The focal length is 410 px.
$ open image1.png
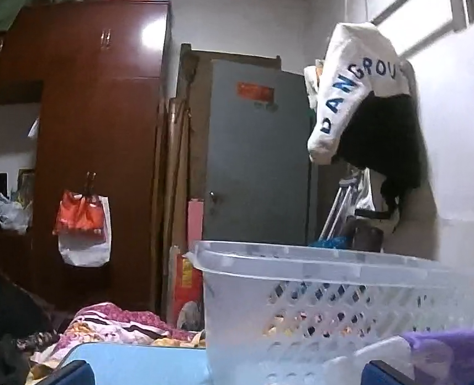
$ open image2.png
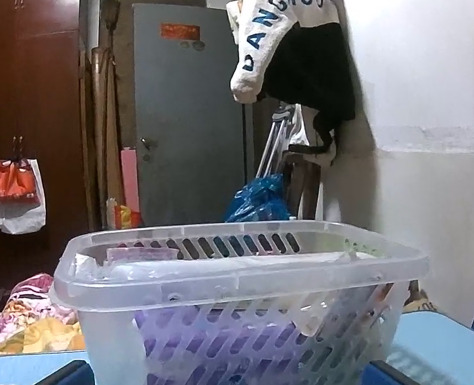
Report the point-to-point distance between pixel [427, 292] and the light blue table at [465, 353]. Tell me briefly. approx 0.81m
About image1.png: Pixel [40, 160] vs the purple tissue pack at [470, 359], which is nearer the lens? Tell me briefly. The purple tissue pack at [470, 359] is nearer the lens.
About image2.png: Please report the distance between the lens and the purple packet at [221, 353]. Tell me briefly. About 0.26m from the camera.
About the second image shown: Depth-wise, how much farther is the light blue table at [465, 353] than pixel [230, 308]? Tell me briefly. Approximately 0.13m.
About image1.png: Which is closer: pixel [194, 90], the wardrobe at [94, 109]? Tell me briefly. Should be the wardrobe at [94, 109].
